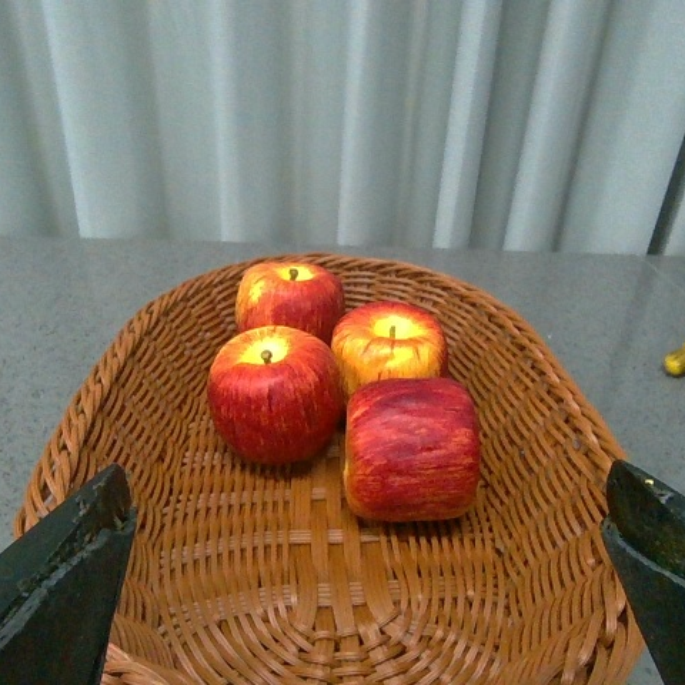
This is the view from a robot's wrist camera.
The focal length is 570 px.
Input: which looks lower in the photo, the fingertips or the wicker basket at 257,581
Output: The wicker basket at 257,581
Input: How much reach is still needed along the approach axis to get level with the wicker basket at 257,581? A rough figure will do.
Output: 87 mm
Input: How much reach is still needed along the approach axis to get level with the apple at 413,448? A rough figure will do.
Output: 113 mm
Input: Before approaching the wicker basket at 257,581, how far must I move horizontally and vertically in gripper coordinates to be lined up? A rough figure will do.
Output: Left: 30 mm; down: 142 mm
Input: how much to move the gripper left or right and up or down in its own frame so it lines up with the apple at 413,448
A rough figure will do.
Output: Right: 37 mm; down: 89 mm
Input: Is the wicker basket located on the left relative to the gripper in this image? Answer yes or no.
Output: Yes
